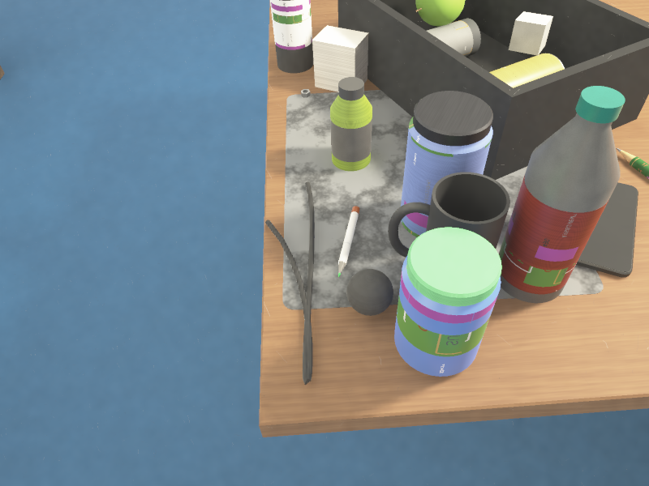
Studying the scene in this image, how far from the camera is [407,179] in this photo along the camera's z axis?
0.532 metres

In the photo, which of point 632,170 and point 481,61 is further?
point 481,61

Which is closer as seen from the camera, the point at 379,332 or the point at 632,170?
the point at 379,332

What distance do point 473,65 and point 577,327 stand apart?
0.312 metres

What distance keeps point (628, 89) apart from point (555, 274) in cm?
32.9

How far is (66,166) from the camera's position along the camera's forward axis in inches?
68.26

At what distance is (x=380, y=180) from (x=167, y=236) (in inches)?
39.45

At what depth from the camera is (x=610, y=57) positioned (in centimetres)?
59.2

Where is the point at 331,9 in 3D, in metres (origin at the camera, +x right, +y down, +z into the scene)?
(0.013, -0.449, 0.982)

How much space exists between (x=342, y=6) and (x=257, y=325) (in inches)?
30.51

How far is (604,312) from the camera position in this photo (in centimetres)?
50.2

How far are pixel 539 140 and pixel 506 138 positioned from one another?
66 millimetres

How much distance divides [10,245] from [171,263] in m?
0.498

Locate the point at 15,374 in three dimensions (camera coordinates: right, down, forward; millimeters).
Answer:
(-731, 312, 1211)

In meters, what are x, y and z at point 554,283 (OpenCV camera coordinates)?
(0.220, 0.039, 0.489)

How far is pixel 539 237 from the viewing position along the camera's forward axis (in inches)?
17.73

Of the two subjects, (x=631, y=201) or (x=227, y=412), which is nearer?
(x=631, y=201)

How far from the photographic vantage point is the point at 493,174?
62.7 centimetres

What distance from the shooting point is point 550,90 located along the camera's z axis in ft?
1.870

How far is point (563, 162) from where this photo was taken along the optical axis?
1.318ft

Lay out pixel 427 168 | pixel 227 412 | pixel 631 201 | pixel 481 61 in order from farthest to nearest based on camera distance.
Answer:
pixel 227 412
pixel 481 61
pixel 631 201
pixel 427 168

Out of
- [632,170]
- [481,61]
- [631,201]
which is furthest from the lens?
[481,61]

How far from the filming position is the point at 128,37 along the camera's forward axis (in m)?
2.356
